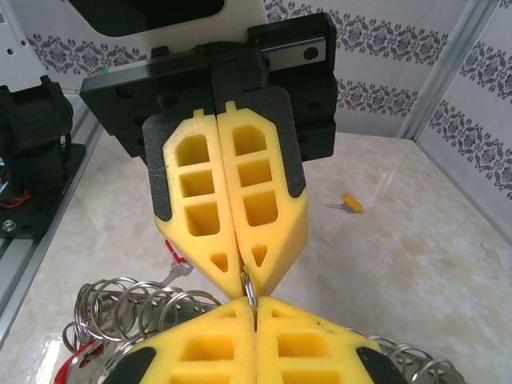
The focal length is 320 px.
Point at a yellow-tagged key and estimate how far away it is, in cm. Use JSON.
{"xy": [351, 205], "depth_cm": 53.5}
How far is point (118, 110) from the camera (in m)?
0.125
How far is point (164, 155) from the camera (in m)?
0.107
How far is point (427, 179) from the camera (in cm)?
65.7
